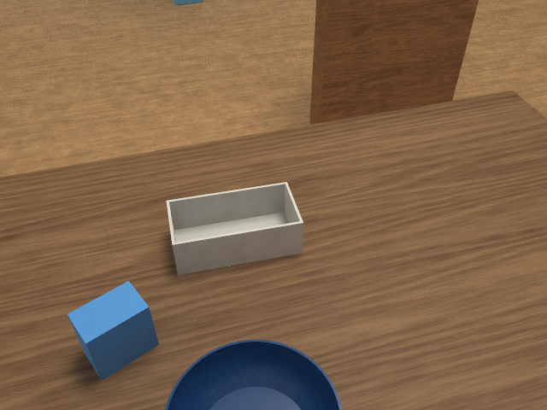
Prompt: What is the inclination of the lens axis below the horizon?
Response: ~43°

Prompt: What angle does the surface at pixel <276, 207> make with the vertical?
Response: ~0°

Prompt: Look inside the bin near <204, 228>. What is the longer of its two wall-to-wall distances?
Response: ~110 mm

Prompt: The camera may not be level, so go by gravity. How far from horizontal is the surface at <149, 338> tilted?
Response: ~90°

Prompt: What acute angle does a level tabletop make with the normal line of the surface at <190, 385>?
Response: ~20°

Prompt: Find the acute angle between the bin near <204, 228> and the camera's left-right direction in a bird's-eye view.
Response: ~13°

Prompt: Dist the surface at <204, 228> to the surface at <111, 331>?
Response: ~161 mm

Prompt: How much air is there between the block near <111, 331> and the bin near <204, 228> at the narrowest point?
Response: ~53 mm

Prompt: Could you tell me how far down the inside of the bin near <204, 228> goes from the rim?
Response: ~37 mm

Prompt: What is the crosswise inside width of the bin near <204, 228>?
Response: ~53 mm

